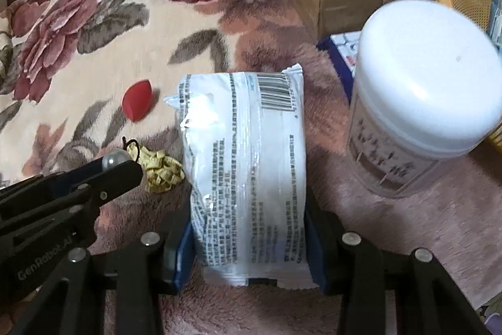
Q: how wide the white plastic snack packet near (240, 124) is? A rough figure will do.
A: 4 centimeters
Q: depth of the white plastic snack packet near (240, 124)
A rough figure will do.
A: Estimated at 9 centimeters.
